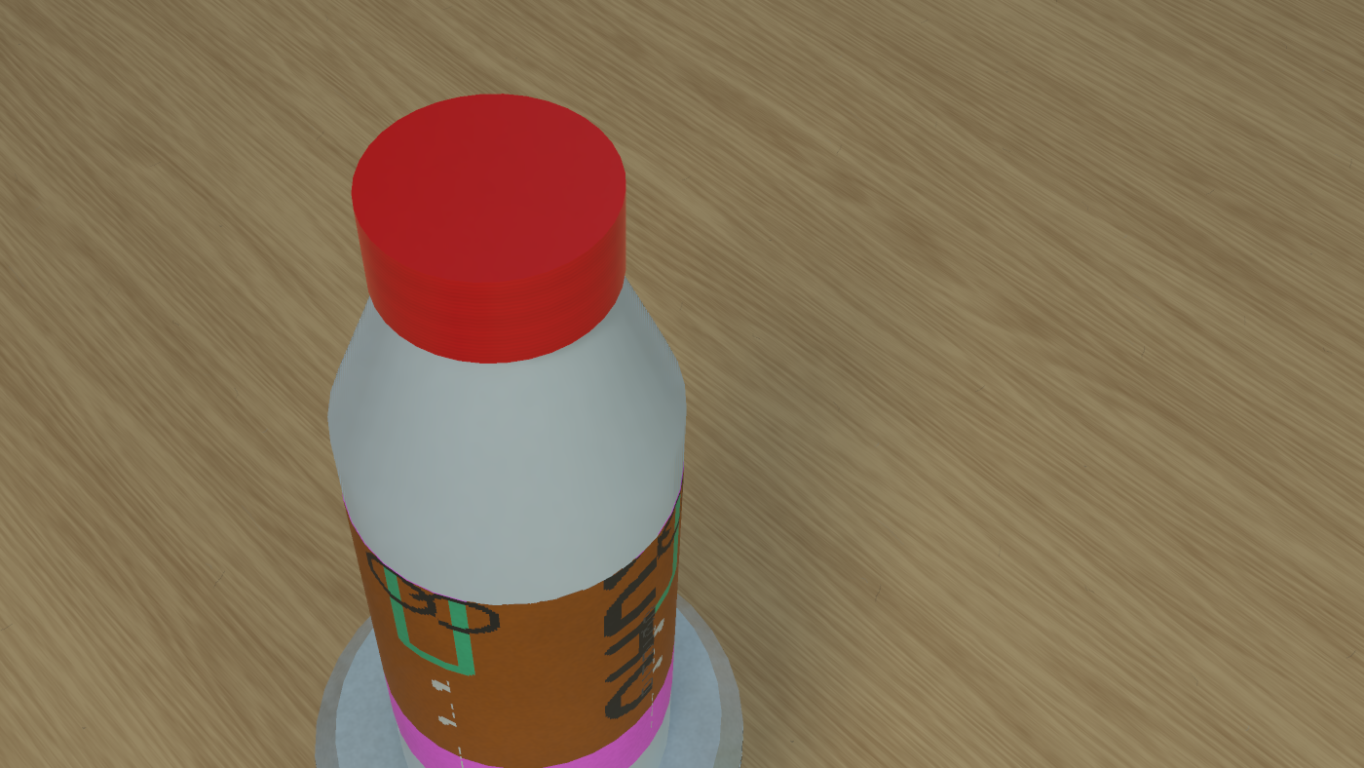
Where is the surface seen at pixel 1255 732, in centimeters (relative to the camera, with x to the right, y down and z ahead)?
(18.9, 11.5, 51.4)

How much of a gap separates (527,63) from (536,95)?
2.2cm

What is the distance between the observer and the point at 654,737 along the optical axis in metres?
0.249

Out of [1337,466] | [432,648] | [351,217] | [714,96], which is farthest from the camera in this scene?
[714,96]

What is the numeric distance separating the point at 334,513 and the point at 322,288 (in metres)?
0.111

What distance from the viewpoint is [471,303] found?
16.4 cm

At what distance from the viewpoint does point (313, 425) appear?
58.2cm

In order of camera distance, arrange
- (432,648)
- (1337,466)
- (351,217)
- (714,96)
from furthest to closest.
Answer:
1. (714,96)
2. (351,217)
3. (1337,466)
4. (432,648)

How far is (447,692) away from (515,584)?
0.033 meters

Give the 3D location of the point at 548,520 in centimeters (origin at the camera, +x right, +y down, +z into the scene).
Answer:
(-1.6, 1.6, 18.5)

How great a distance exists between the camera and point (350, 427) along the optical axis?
0.189 meters

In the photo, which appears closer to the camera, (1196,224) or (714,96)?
(1196,224)

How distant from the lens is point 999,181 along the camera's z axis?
26.73 inches

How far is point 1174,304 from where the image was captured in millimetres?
635

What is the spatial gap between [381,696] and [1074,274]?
17.48 inches

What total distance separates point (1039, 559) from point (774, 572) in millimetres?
95

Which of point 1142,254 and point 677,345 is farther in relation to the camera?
point 1142,254

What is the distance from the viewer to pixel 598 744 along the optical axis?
232 millimetres

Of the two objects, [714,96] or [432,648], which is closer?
[432,648]

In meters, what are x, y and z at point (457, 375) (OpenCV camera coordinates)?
(-0.025, -0.001, 0.175)

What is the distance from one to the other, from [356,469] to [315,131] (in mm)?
525

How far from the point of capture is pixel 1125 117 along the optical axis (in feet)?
2.325

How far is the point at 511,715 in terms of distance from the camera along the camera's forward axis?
218 mm
